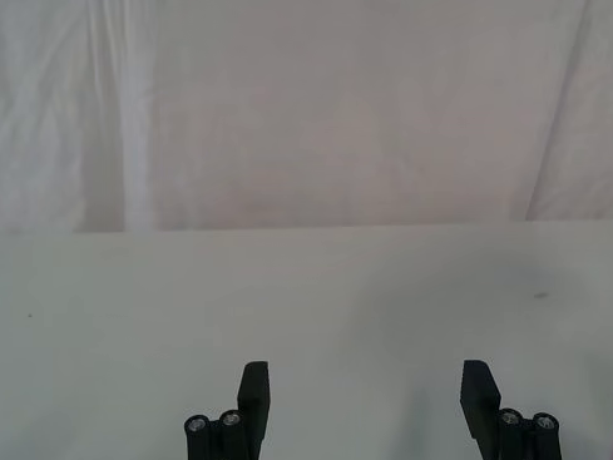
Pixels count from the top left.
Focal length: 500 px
Nearer to camera: pixel (411, 275), or pixel (465, 122)? Reply in plain English. Pixel (411, 275) is nearer the lens.
Please estimate how far pixel (411, 275) lies from pixel (31, 141). Reply in plain English. The distance is about 44.0 cm.
Please verify whether the lens is less than 20 cm from pixel (292, 429). Return a boolean. False
Where along the depth axis is pixel (339, 321), counting from the camera? Reply in plain English. Somewhere near 42.9 cm.
